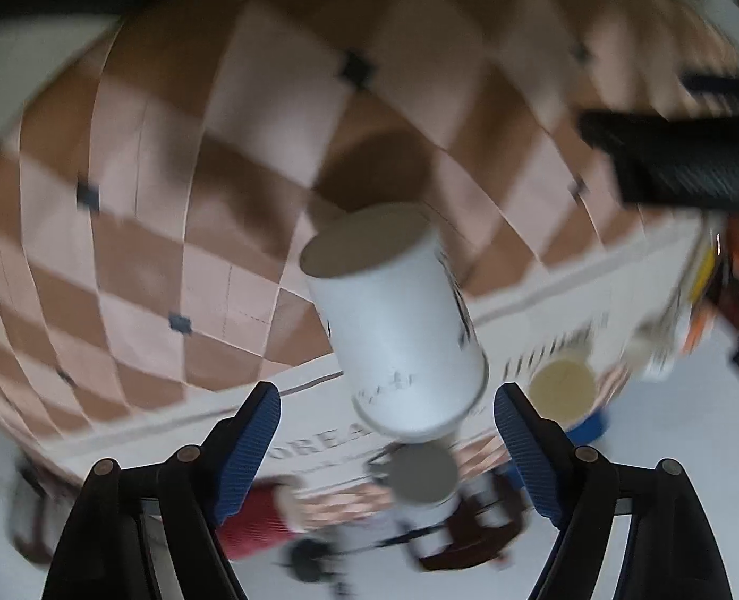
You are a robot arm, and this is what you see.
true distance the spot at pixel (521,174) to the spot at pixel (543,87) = 45 mm
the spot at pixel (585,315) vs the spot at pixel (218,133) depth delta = 137 mm
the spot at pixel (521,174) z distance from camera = 136 mm
